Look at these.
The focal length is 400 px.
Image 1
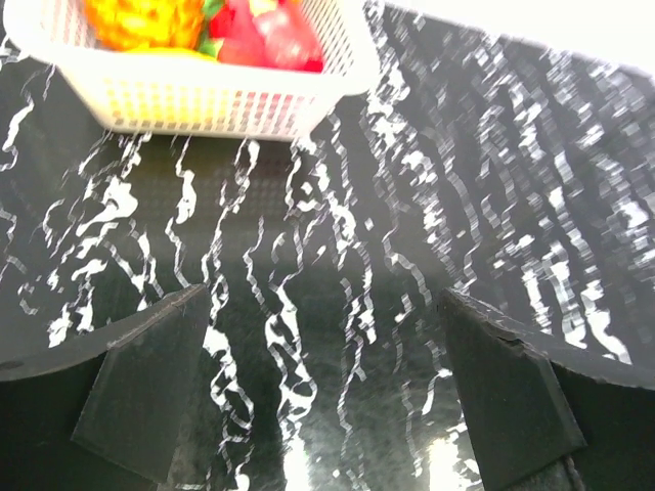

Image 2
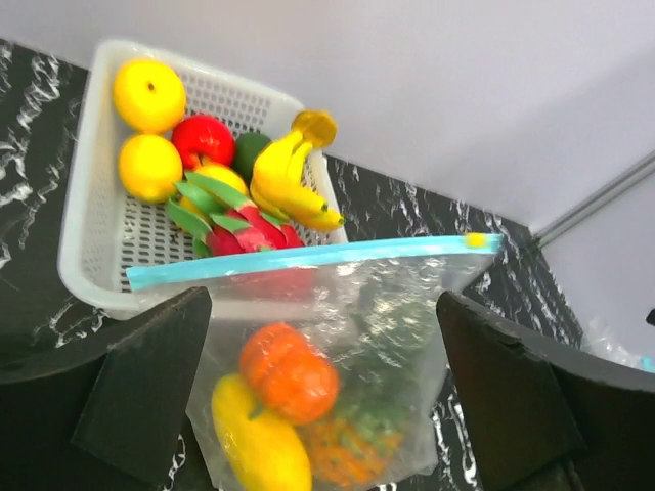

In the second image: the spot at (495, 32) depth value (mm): 577
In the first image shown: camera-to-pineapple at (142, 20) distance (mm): 325
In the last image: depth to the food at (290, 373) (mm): 296
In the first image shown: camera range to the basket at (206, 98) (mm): 311
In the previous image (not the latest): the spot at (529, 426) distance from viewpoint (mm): 84
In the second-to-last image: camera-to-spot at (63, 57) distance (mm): 249
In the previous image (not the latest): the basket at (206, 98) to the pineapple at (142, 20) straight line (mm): 92
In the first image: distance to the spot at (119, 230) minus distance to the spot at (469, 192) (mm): -136
